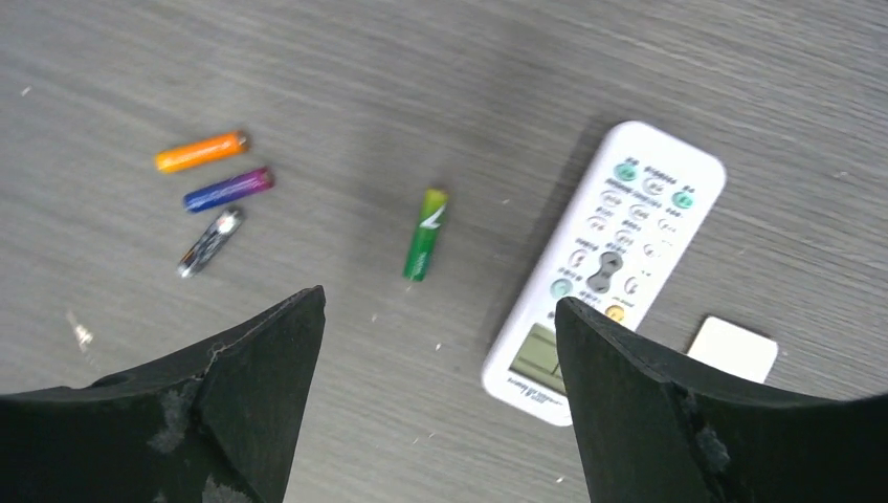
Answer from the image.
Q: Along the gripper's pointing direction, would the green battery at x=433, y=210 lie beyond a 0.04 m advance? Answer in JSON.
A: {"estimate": true}
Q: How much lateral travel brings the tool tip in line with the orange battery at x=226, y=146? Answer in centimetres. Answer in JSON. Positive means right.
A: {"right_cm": -9.8}
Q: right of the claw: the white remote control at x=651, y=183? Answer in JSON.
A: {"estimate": true}
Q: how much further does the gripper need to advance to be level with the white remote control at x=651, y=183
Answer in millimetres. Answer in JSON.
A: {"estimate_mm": 51}
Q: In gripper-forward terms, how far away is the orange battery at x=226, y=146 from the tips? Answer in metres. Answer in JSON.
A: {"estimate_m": 0.086}
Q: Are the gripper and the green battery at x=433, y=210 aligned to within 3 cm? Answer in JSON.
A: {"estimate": true}
